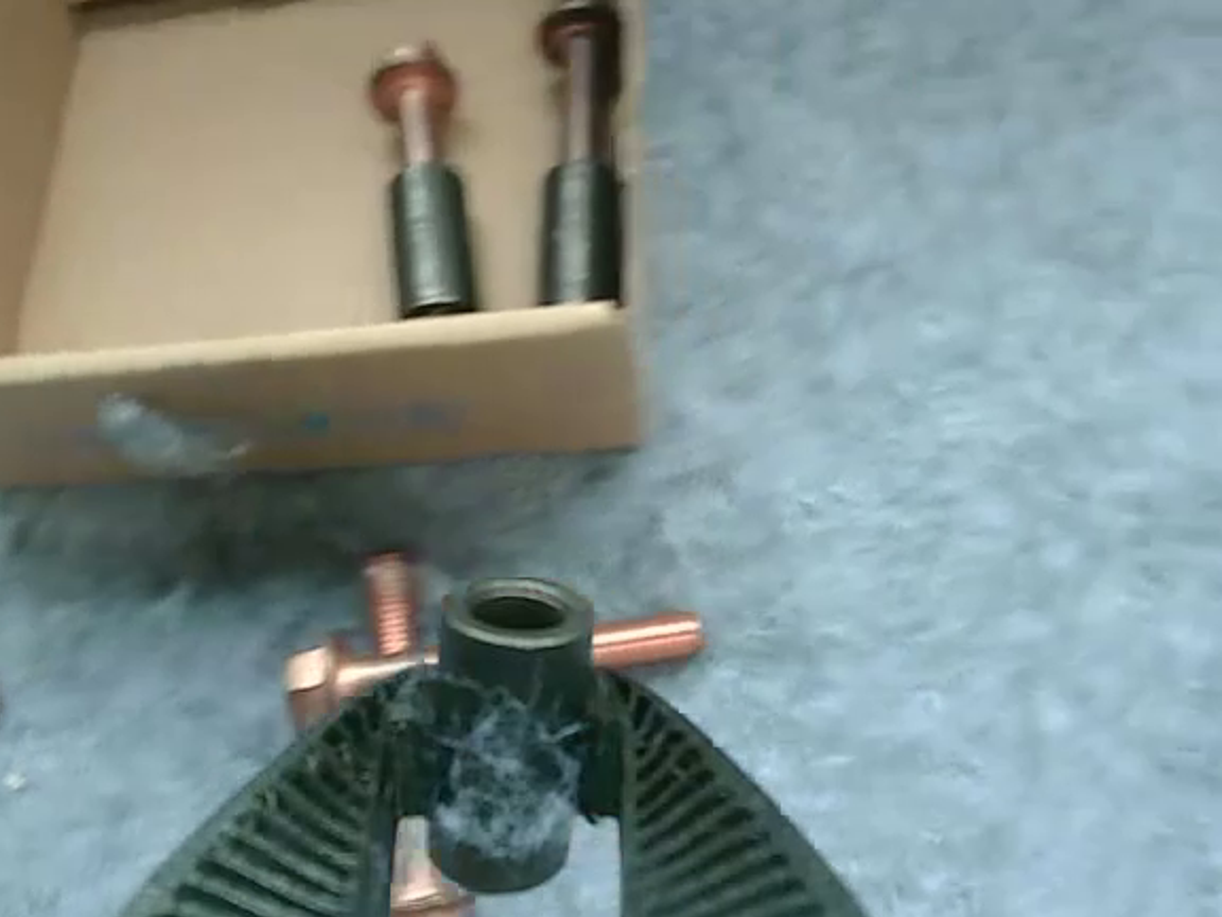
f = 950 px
In reality, the copper bolt located at (x=412, y=85) is 1.8 cm wide.
In this image, the depth of the copper bolt located at (x=412, y=85) is roughly 21.2 cm.
The real-world distance between the cardboard box located at (x=126, y=200) and the copper bolt located at (x=412, y=85) is approximately 8.0 cm.
